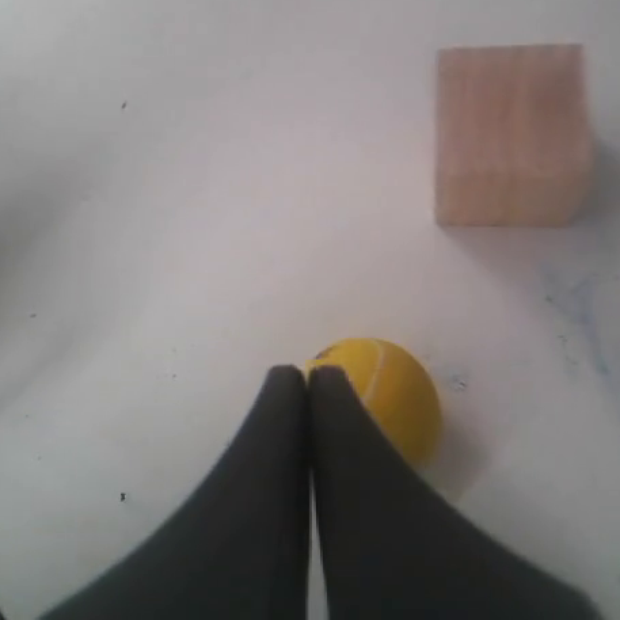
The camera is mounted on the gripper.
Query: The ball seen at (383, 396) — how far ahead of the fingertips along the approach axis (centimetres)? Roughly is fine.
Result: 13 centimetres
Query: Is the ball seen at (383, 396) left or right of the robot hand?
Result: Right
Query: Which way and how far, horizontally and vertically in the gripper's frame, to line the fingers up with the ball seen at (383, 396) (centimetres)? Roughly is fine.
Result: 4 centimetres right, then 7 centimetres down
